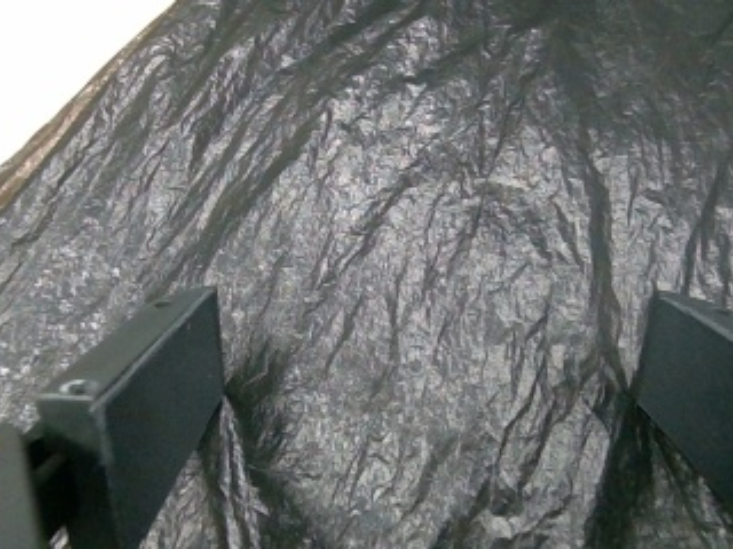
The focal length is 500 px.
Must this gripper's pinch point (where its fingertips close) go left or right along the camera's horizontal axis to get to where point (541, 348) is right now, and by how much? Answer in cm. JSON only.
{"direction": "right", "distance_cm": 2.5}

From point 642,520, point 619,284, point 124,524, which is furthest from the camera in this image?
point 619,284

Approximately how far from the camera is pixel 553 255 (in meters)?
0.114

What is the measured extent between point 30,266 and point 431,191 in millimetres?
96

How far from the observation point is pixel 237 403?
101mm

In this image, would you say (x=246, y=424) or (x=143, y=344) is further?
(x=246, y=424)

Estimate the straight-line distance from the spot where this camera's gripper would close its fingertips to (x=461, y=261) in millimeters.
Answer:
14

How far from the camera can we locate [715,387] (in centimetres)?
6.9

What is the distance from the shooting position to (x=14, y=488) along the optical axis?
0.049 meters

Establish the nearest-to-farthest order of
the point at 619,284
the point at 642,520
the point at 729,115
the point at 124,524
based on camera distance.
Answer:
1. the point at 124,524
2. the point at 642,520
3. the point at 619,284
4. the point at 729,115

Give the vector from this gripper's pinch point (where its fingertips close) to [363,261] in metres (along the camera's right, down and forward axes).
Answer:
(-0.013, -0.009, 0.004)

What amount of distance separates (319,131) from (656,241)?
3.49 inches

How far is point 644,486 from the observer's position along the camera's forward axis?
92mm

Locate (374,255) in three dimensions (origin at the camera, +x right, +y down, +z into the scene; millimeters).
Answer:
(2, -5, 116)

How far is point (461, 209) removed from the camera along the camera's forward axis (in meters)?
0.122

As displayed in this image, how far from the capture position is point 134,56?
14.8 centimetres

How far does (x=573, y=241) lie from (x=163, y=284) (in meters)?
0.095

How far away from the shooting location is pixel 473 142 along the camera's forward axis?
0.431ft

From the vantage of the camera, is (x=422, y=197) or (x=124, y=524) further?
(x=422, y=197)

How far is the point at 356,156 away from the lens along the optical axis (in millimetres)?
130

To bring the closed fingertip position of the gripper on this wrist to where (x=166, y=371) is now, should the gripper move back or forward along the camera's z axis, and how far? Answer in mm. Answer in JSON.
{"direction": "back", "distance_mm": 43}

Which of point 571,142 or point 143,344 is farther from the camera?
point 571,142

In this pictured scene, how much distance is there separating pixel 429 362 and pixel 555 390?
0.085ft

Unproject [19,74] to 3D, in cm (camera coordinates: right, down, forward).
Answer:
(-10.0, -5.8, 14.6)

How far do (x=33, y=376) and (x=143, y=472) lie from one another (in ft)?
0.186

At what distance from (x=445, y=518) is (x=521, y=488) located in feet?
0.050

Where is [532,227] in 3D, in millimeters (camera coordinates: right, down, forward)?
(40, -11, 118)
